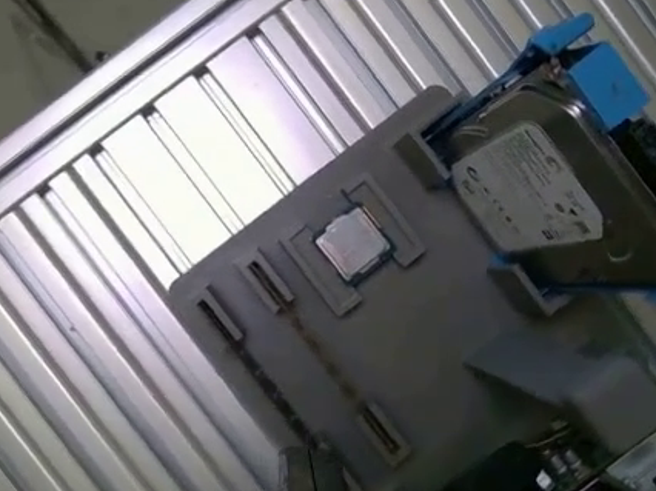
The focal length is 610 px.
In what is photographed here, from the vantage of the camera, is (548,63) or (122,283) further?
(122,283)

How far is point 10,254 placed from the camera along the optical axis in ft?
1.142

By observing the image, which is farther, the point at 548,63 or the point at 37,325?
the point at 37,325

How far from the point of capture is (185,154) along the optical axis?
1.192 feet

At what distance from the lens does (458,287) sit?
0.369m

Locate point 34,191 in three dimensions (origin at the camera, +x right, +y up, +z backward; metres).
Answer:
(-0.176, 0.033, -0.351)

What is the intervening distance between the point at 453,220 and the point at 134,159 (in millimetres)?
193

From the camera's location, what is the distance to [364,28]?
377mm

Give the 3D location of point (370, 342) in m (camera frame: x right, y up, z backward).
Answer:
(0.024, -0.058, -0.361)

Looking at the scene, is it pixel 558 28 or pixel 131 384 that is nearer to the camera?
pixel 558 28

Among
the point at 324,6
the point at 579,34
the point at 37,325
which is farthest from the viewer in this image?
the point at 324,6

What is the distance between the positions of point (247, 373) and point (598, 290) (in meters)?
0.190

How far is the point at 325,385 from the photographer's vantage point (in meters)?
0.357

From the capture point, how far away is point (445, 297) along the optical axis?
368 mm

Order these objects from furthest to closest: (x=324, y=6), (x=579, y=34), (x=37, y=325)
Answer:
(x=324, y=6) > (x=37, y=325) > (x=579, y=34)

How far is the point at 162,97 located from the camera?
36.1 centimetres

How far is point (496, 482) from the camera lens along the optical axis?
1.022 feet

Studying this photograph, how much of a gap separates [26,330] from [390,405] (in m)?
0.222

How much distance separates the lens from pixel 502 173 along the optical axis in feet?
0.985

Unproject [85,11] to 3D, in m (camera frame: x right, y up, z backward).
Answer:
(-0.437, 0.422, -1.076)

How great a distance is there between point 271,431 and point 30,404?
0.147 meters

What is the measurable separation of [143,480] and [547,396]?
0.235 metres
